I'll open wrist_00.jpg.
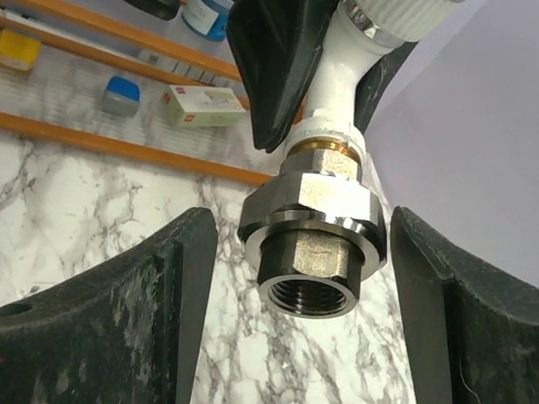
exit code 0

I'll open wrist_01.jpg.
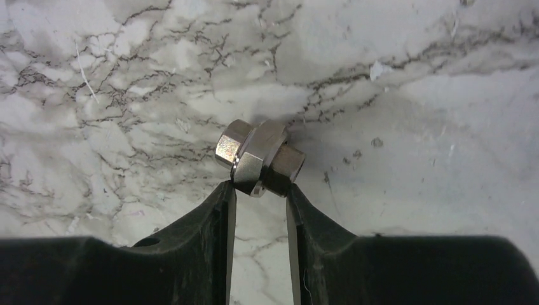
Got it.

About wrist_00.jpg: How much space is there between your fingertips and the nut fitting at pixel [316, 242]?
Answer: Approx. 1 inch
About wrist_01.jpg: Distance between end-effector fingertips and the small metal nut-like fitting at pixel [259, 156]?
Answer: Approx. 1 inch
